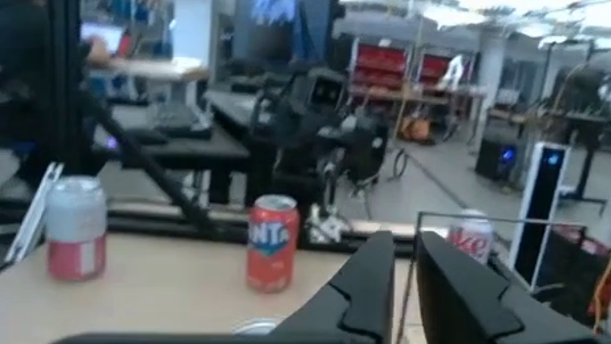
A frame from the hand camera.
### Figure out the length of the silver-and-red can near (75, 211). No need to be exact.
13 cm

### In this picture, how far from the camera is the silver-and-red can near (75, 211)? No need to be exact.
52 cm

